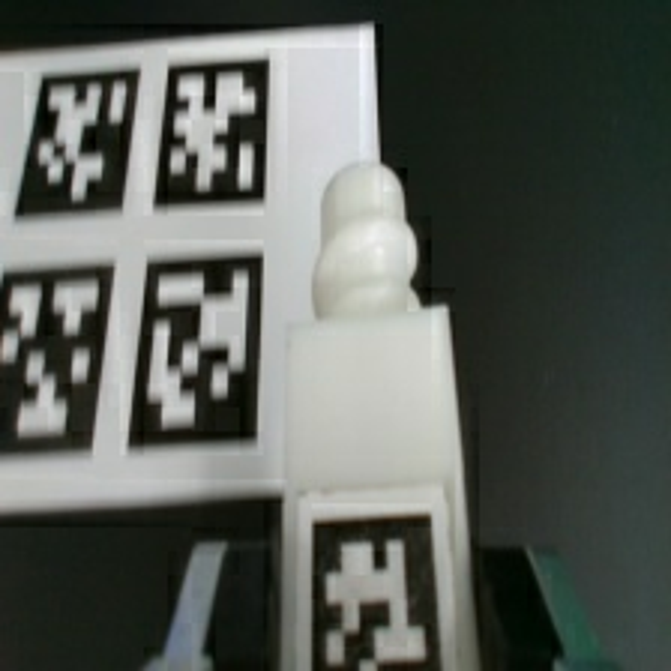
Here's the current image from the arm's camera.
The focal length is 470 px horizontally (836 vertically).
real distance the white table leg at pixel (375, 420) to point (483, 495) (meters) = 0.10
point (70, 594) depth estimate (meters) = 0.16
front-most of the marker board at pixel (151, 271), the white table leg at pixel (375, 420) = white table leg
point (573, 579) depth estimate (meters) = 0.16
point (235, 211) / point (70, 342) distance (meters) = 0.07
